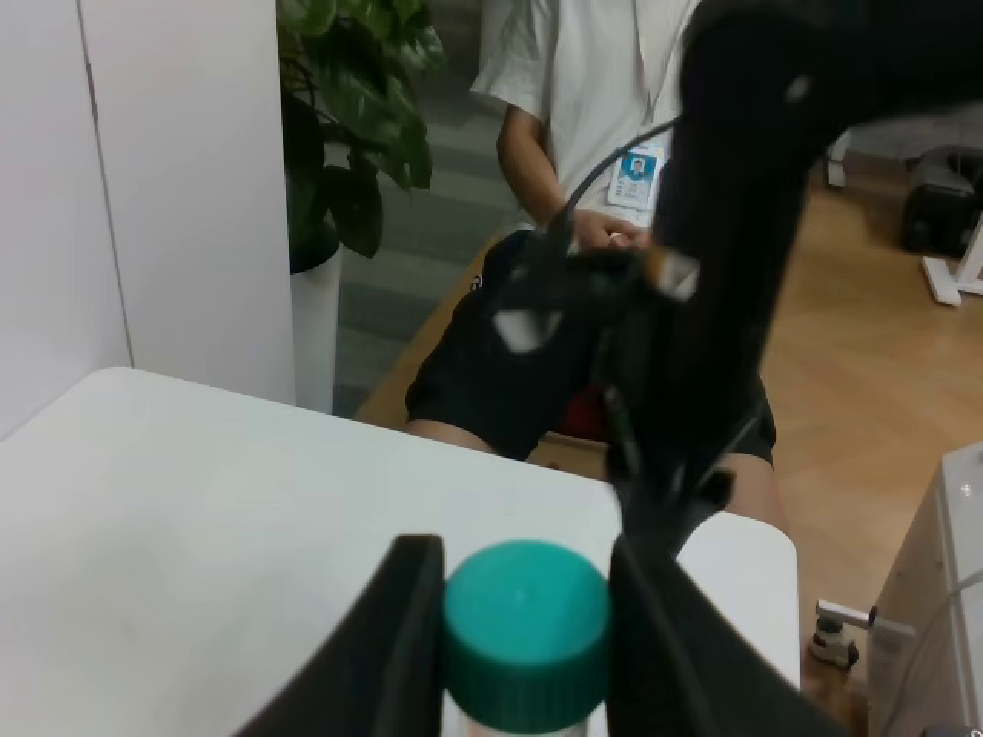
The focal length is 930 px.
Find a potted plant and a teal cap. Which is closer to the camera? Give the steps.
Potted plant: pixel (344, 138), depth ≈ 140.0 cm
Teal cap: pixel (526, 627), depth ≈ 10.6 cm
Depths: 10.6 < 140.0
Closer to the camera: teal cap
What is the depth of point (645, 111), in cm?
120.8
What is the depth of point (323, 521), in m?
0.626
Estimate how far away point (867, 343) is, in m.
2.452
